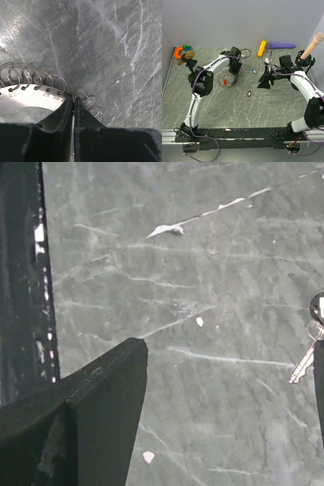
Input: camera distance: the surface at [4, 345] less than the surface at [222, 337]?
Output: no
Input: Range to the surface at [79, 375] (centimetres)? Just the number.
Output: 11.6
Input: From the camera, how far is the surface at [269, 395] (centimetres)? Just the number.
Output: 31.6
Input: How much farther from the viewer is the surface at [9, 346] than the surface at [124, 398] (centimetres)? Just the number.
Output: 31.3
